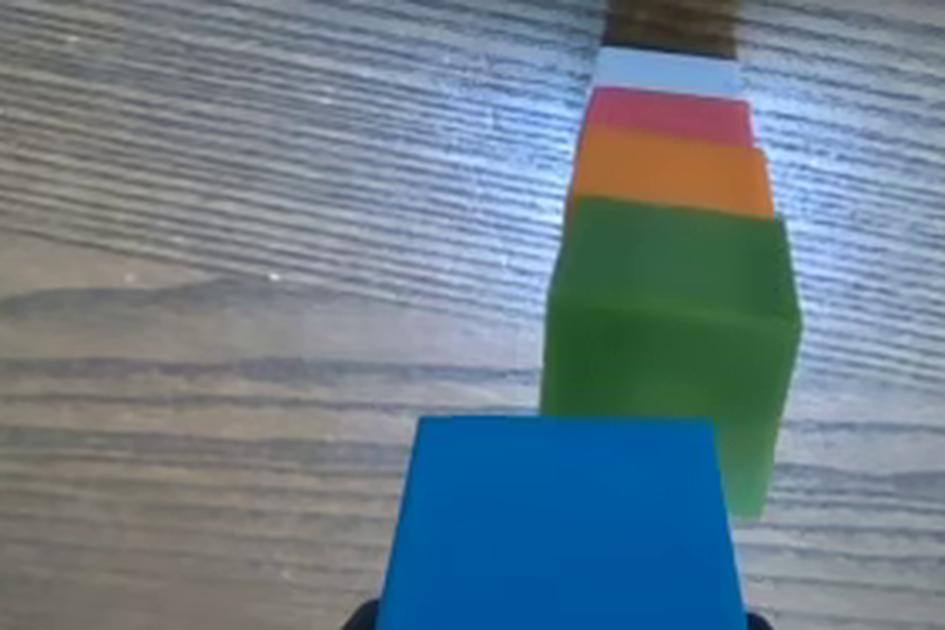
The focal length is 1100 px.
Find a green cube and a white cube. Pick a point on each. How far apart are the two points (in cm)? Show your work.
Green cube: at (668, 340), depth ≈ 11.7 cm
White cube: at (668, 72), depth ≈ 19.1 cm
Difference in the image plane ≈ 4.7 cm
Depth difference = 19.1 - 11.7 = 7.4 cm
Distance = √(difference in the image plane² + depth difference²) = √(4.7² + 7.4²) = 8.8 cm
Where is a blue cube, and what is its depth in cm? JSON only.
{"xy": [561, 598], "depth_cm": 8.2}
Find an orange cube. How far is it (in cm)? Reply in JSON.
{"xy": [675, 169], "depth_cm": 14.5}
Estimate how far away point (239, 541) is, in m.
0.27
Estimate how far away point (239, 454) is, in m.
0.26
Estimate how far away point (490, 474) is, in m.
0.09
